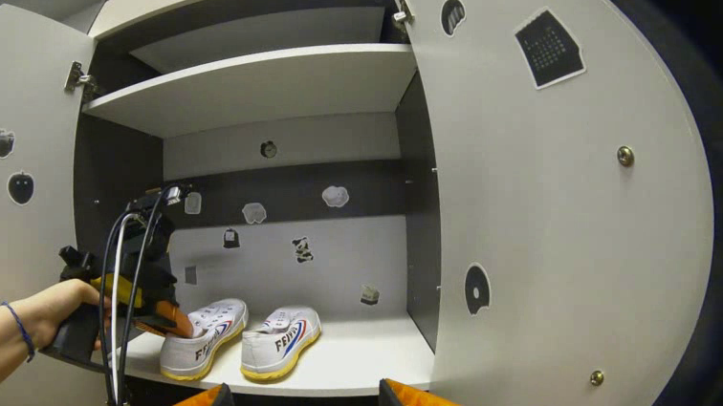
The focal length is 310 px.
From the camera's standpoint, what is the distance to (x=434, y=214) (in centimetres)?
27.5

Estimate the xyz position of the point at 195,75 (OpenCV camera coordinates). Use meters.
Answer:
(-0.150, -0.148, 0.241)

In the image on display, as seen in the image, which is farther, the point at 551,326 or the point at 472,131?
the point at 472,131

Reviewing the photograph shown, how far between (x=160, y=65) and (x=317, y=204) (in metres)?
0.35

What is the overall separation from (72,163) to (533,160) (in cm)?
37.3

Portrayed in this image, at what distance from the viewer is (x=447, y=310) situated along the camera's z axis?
0.657 ft

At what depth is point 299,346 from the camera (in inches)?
10.18

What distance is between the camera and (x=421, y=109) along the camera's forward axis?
0.28 metres

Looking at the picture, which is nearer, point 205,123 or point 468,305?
point 468,305

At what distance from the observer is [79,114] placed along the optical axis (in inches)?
8.48

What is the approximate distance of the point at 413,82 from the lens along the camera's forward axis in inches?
11.51

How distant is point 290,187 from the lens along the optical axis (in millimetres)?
400

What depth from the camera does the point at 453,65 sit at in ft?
0.52

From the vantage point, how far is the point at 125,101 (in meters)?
0.24

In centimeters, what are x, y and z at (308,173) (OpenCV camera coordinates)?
(-7.0, -4.6, 40.1)

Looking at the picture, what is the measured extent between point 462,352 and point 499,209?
0.347 feet

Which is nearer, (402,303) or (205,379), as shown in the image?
(205,379)

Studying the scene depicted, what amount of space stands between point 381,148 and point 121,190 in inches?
13.64

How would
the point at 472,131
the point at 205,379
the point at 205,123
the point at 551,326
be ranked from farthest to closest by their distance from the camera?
1. the point at 205,123
2. the point at 205,379
3. the point at 472,131
4. the point at 551,326

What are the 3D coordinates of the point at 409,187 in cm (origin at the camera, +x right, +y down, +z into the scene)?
(5.9, -2.2, 36.6)

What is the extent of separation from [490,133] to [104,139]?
389 millimetres

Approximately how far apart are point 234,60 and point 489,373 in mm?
332

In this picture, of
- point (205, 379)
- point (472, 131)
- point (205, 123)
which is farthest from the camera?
point (205, 123)
